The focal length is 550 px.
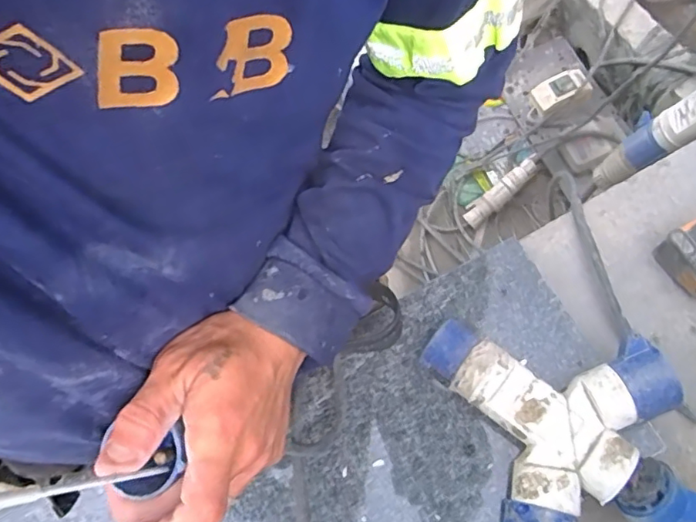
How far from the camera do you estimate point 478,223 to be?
1289 mm

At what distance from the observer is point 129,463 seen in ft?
0.861

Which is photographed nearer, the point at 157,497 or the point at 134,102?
the point at 134,102

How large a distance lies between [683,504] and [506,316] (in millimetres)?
192

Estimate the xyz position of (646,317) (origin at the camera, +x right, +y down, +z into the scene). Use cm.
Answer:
(27.2, 5.1, 46.8)

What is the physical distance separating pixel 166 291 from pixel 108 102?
112mm

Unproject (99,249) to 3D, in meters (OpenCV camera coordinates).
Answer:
(-0.102, -0.005, 0.248)

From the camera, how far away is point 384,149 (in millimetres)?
344

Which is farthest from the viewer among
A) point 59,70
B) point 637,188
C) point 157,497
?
point 637,188

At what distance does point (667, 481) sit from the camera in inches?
14.28

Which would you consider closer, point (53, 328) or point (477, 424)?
point (53, 328)

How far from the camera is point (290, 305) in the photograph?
0.327 meters

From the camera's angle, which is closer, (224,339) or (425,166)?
(224,339)

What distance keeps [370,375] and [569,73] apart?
3.595 ft

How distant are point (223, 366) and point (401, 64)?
197 mm

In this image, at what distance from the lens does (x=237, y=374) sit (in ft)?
0.959

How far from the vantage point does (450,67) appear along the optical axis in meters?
0.308

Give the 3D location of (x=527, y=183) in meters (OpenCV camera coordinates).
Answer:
(0.449, -0.193, 1.313)

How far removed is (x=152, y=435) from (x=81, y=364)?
0.148 ft

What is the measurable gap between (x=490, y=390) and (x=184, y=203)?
264 millimetres

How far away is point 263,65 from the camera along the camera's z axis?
215 millimetres

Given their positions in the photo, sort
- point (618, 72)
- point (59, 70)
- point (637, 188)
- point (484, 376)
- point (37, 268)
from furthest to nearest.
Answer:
point (618, 72)
point (637, 188)
point (484, 376)
point (37, 268)
point (59, 70)

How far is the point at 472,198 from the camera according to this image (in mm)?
1320
